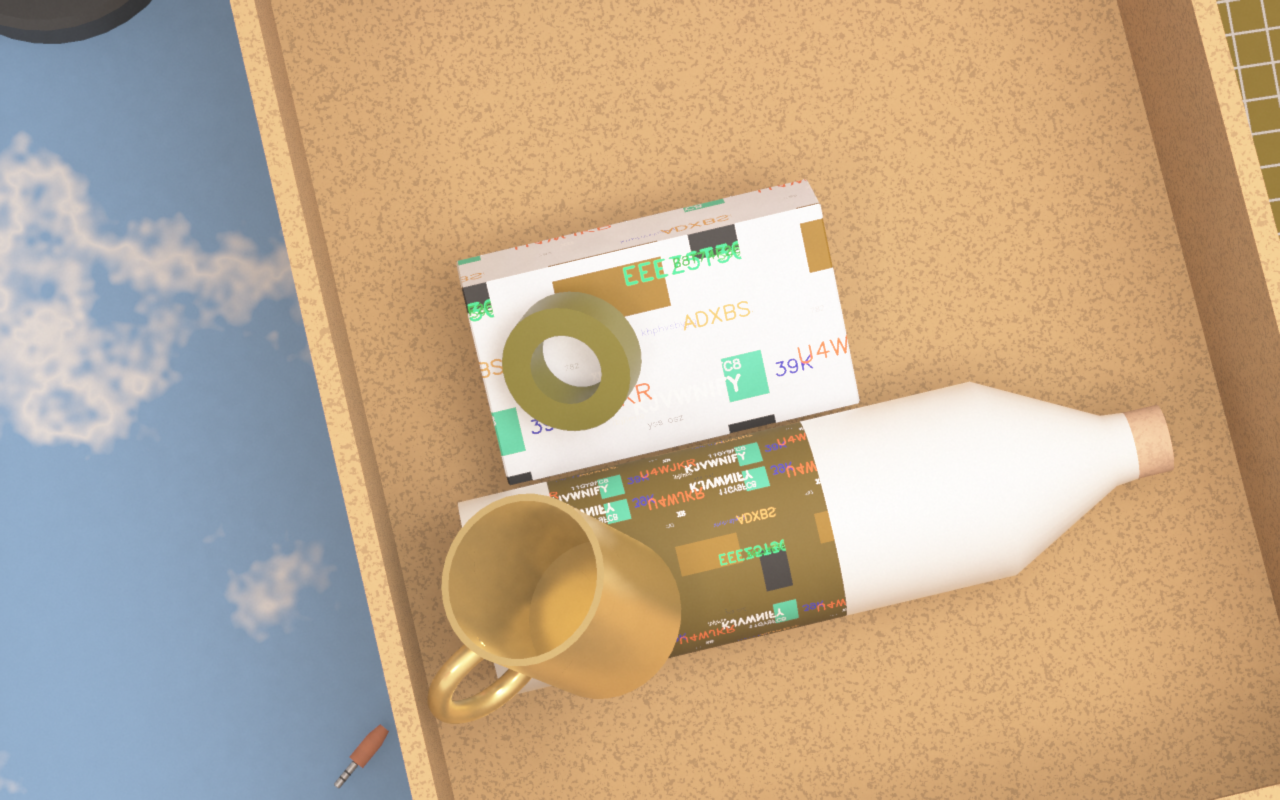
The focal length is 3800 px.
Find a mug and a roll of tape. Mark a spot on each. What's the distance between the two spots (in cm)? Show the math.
Mug: pixel (540, 600), depth ~ 162.2 cm
Roll of tape: pixel (552, 391), depth ~ 165.6 cm
Gap in the image plane ~ 8.9 cm
Depth gap = 165.6 - 162.2 = 3.4 cm
Distance = sqrt(gap in the image plane**2 + depth gap**2) = sqrt(8.9**2 + 3.4**2) = 9.5 cm
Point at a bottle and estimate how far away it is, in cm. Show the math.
Location: (861, 505)
Edge pixels: (801, 421), (847, 614)
Span in pixels = sqrt((847 - 801)**2 + (614 - 421)**2) = 198 px
Real span ~ 8.7 cm
Distance from the camera = focal length * real span / span in pixels = 3800 * 8.7 / 198 = 167.0 cm
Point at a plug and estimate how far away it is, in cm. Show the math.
Location: (363, 753)
Edge pixels: (336, 787), (384, 728)
Span in pixels = sqrt((384 - 336)**2 + (787 - 728)**2) = 76 px
Real span ~ 3.4 cm
Distance from the camera = focal length * real span / span in pixels = 3800 * 3.4 / 76 = 170.0 cm
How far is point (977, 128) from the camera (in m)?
1.745
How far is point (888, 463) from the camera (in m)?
1.638
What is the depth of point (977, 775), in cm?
170.5
